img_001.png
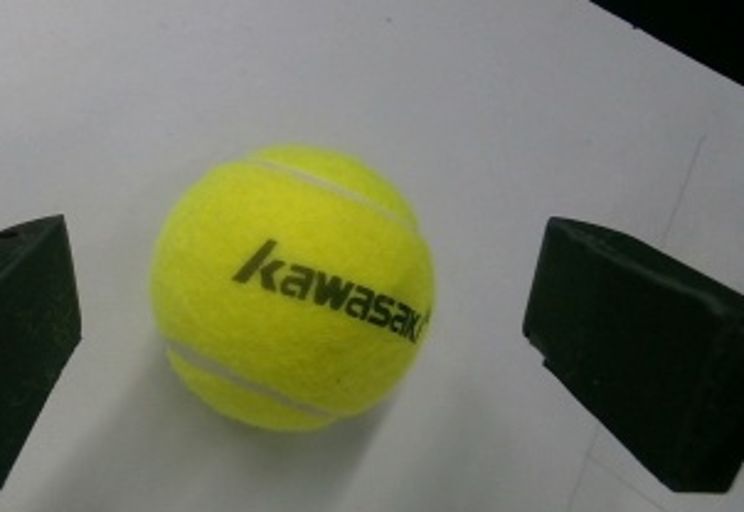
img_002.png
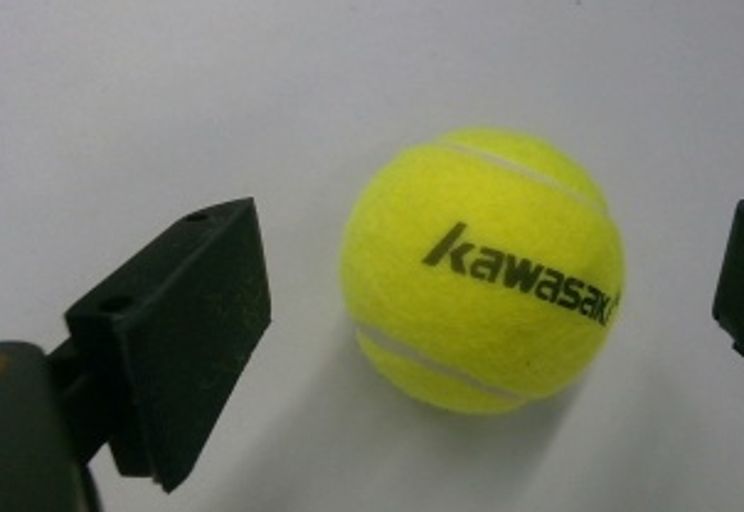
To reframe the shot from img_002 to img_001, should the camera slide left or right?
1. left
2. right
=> 2
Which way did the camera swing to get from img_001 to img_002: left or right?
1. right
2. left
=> 2
